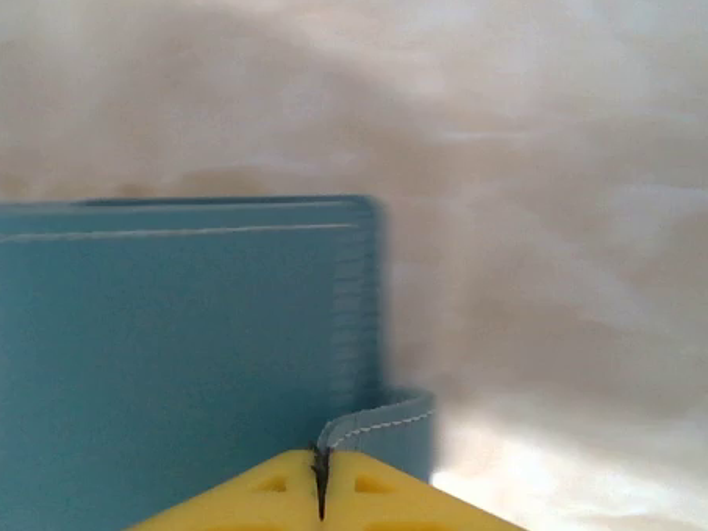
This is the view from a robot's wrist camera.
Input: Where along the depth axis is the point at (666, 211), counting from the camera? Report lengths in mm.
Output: It's 120 mm away.
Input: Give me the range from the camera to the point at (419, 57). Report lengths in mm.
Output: The camera is 127 mm from the point at (419, 57).
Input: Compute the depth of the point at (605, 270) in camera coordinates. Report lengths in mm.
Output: The depth is 123 mm.
